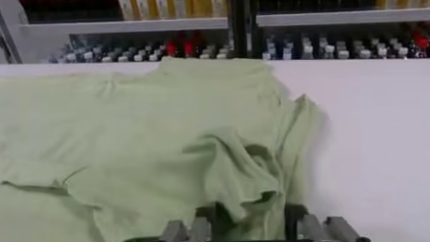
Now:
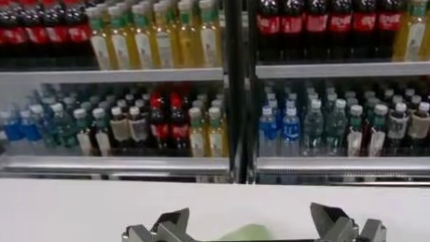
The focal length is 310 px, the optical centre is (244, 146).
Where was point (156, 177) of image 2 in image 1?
hidden
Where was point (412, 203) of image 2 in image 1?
[337, 65]
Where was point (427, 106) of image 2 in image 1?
[405, 50]
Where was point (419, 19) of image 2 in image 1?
out of view
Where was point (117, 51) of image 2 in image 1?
[139, 3]
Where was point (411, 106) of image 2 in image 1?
[393, 52]
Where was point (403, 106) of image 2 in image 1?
[384, 51]
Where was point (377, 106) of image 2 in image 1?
[362, 52]
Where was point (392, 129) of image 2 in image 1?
hidden
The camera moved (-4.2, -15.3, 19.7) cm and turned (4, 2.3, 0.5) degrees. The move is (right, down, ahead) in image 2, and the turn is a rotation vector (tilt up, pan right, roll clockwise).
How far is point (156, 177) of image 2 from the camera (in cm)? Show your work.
In image 1: hidden, so can't triangulate
Depth by eye ≈ 113.9 cm
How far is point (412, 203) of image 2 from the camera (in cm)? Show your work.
In image 1: (337, 65)
Lens distortion: small
Without the rotation = (337, 65) rotated by (-4, -2.3, -0.5) degrees = (322, 88)
Disparity in y = 88 − 203 = -115 px
Pixels from centre = 88 − 146 = -58 px
Depth = (focal length × move down − pixels from centre × move ahead) ÷ disparity = (310 × (-15.3) − (-58) × 19.7) ÷ (-115) = (-4743 − (-1142.6)) ÷ (-115) = -3600.4 ÷ (-115) = 31.3 cm
